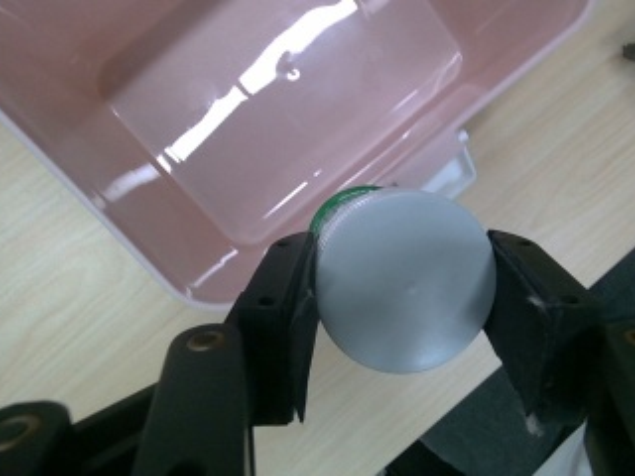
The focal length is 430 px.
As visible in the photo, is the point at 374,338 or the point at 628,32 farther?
the point at 628,32

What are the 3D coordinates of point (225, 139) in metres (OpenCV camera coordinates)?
(-0.058, -0.063, 0.283)

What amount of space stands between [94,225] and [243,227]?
9.1 centimetres

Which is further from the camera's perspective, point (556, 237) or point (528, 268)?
point (556, 237)

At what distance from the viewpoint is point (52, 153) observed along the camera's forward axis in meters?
0.162

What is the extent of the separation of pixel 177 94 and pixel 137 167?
0.061 metres

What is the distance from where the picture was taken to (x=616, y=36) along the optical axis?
0.296m

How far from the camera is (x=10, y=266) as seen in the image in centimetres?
28.4

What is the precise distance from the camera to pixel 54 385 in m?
0.297

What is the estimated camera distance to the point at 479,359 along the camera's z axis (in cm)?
32.4

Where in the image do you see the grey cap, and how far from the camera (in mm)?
(405, 278), 92 mm

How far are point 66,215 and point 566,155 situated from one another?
34.6 centimetres

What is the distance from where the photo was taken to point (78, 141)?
0.194 metres

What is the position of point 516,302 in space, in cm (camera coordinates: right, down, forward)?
(3.9, 1.3, 8.1)

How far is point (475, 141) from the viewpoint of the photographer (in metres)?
0.299

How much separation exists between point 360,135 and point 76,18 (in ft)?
0.556

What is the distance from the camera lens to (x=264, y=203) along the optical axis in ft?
0.956
